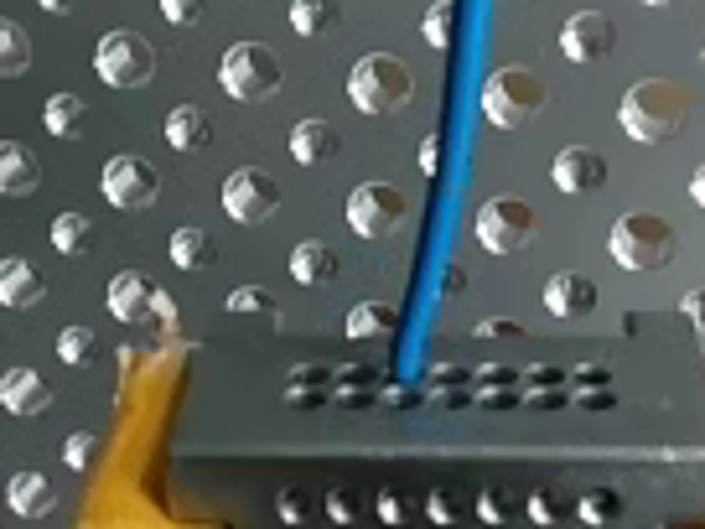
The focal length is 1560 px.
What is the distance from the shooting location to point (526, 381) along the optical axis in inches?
5.08

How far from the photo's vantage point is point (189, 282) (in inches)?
9.82

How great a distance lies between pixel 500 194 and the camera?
23.0 centimetres

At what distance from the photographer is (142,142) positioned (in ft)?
0.793

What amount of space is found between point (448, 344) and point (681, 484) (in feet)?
0.082

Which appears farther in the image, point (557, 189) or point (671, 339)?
point (557, 189)

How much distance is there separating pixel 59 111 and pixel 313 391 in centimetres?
12.7

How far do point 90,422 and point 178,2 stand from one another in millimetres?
76

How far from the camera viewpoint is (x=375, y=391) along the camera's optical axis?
0.423ft

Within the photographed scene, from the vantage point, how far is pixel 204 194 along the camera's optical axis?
0.796 ft

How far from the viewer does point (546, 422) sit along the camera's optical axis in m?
0.123

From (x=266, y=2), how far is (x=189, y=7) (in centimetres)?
1.3

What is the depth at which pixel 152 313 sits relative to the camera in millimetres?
254

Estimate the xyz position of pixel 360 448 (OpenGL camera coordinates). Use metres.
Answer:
(0.001, -0.014, -0.122)

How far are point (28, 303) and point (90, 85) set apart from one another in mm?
41

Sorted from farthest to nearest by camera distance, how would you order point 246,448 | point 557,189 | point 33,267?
1. point 33,267
2. point 557,189
3. point 246,448

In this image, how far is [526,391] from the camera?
12.7 cm

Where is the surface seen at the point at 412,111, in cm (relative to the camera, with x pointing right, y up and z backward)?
(0.9, 2.2, -22.8)

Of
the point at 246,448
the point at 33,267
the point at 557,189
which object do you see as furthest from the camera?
the point at 33,267

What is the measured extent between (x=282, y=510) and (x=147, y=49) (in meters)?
0.125

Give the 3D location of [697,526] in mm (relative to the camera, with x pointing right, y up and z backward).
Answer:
(27, -20, -121)

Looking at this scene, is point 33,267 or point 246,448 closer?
point 246,448
